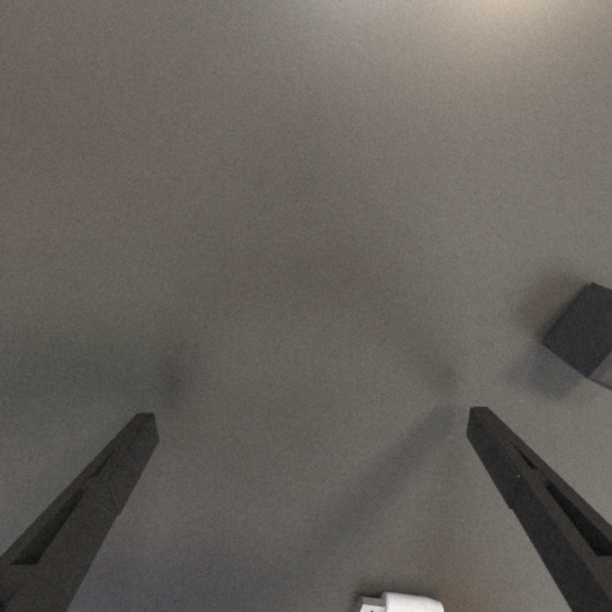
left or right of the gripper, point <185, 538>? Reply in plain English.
To reach point <185, 538>, the hand has to go left.
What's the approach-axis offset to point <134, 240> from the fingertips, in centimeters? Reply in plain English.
Point <134, 240> lies ahead of the gripper tips, along the gripper axis, by 0.9 centimeters.
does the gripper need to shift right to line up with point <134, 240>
no
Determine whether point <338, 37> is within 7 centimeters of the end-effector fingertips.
no
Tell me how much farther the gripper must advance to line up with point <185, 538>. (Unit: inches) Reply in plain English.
Point <185, 538> lies ahead of the gripper tips, along the gripper axis, by 0.4 inches.
